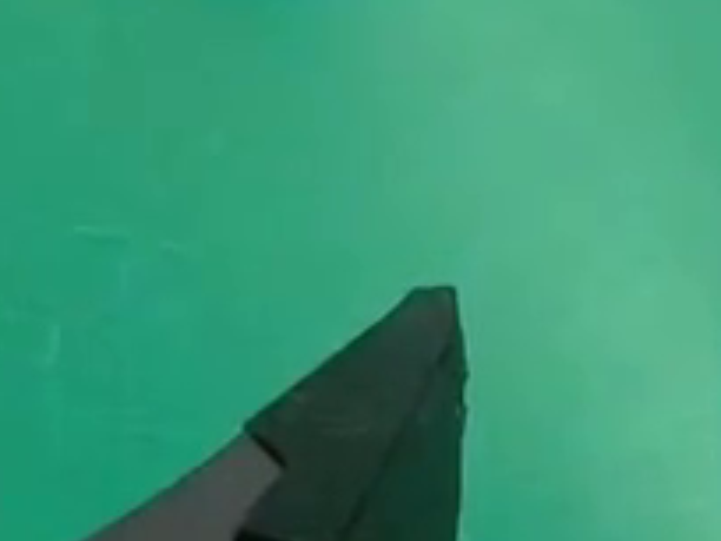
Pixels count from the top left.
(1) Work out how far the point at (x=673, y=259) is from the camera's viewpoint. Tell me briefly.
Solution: 28.1 cm or so.
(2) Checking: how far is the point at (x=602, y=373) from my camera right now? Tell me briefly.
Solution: Approximately 27.5 cm.
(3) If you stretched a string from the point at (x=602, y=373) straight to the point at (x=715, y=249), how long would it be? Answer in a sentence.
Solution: It comes to 4.3 cm.
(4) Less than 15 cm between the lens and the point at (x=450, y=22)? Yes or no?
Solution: No
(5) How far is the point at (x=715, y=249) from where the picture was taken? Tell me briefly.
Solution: About 28.0 cm from the camera.
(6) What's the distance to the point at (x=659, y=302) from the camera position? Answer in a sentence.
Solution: That's 27.8 cm.
